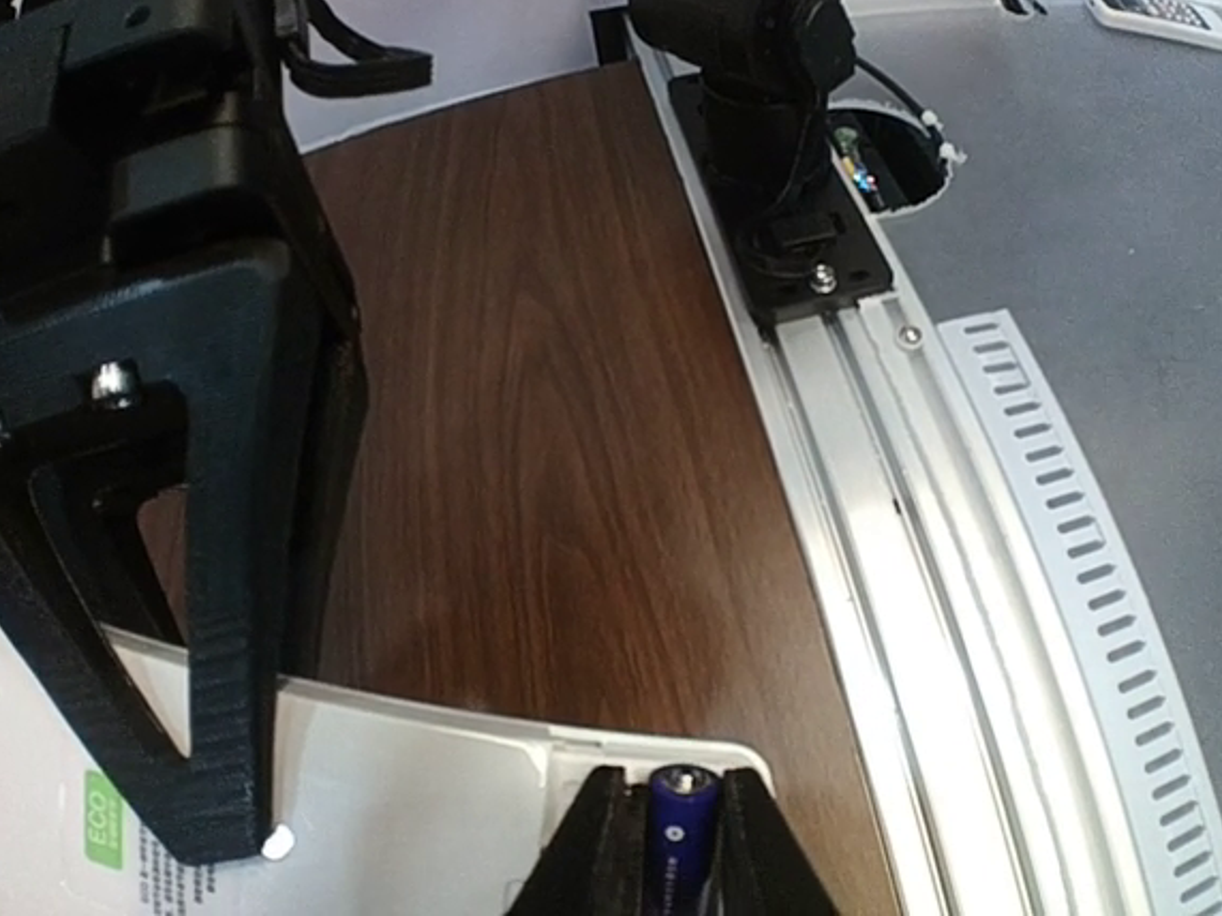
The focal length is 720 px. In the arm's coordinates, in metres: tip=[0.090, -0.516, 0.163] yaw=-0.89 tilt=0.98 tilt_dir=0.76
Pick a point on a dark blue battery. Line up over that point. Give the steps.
Dark blue battery: at (681, 831)
Going straight down, the gripper lands at: (675, 797)
Offset right in the image ≈ 0.003 m
Offset up in the image ≈ -0.005 m
Image right, in the arm's axes = (cos(yaw), sin(yaw)) = (cos(-0.89), sin(-0.89)) = (0.629, -0.777)
Image up, in the arm's axes = (-sin(yaw), cos(yaw)) = (0.777, 0.629)
Move = offset right · image right + offset up · image up = 0.003 · (0.629, -0.777) + (-0.005) · (0.777, 0.629) = (-0.002, -0.005) m
New position = tip + move = (0.090, -0.516) + (-0.002, -0.005) = (0.088, -0.521) m
Length of the move = √((-0.002)² + (-0.005)²) = 0.005 m
Lined up before moving (within 0.02 m)? 0.005 < 0.02, so yes
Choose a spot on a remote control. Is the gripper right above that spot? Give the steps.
Remote control: at (392, 799)
Going straight down, the gripper lands at: (675, 797)
Offset right in the image ≈ -0.035 m
Offset up in the image ≈ -0.004 m
Image right, in the arm's axes = (cos(yaw), sin(yaw)) = (cos(-0.89), sin(-0.89)) = (0.629, -0.777)
Image up, in the arm's axes = (-sin(yaw), cos(yaw)) = (0.777, 0.629)
Move = offset right · image right + offset up · image up = -0.035 · (0.629, -0.777) + (-0.004) · (0.777, 0.629) = (-0.025, 0.025) m
New position = tip + move = (0.090, -0.516) + (-0.025, 0.025) = (0.065, -0.491) m
Length of the move = √((-0.025)² + 0.025²) = 0.035 m
Lined up (within 0.02 m)? 0.035 ≥ 0.02, so no
